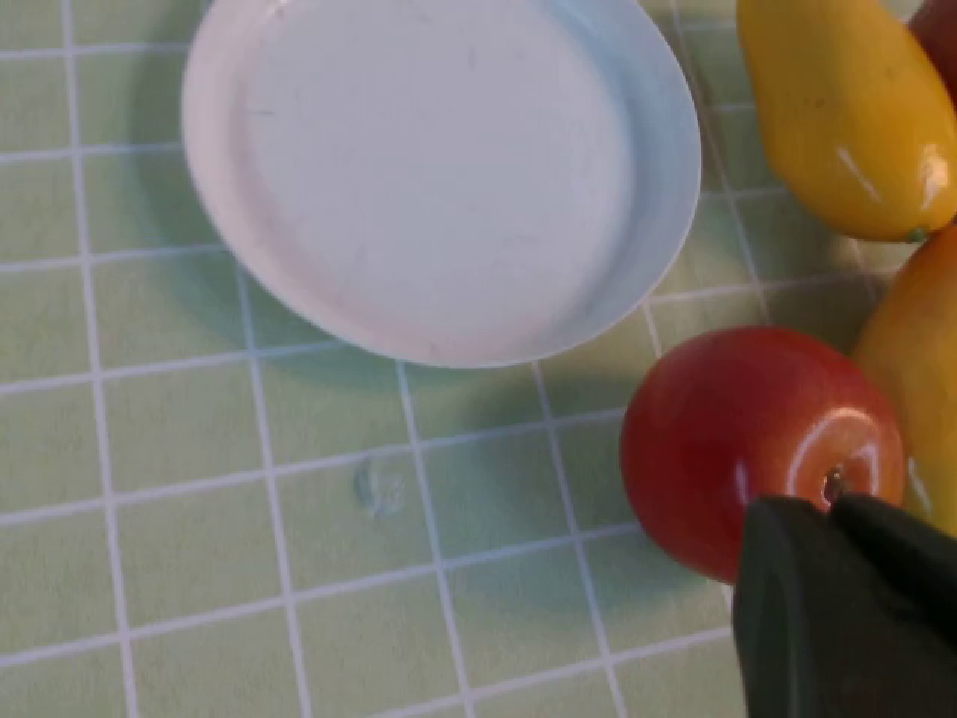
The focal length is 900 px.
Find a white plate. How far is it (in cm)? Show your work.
Position in the image: (456, 180)
Edges: (196, 183), (697, 183)
Size in pixels = 697 − 196 = 501 px
Real size ≈ 17.8 cm
Depth = focal length × real size ÷ size in pixels = 900 × 17.8 ÷ 501 = 32.0 cm
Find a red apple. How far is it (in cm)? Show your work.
Position in the image: (752, 412)
Edges: (629, 500), (872, 385)
Size in pixels = √((872 − 629)² + (500 − 385)²) = 269 px
Real size ≈ 7.9 cm
Depth = focal length × real size ÷ size in pixels = 900 × 7.9 ÷ 269 = 26.4 cm
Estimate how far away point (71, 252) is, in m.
0.301
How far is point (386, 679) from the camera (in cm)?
27.8
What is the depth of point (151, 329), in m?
0.297
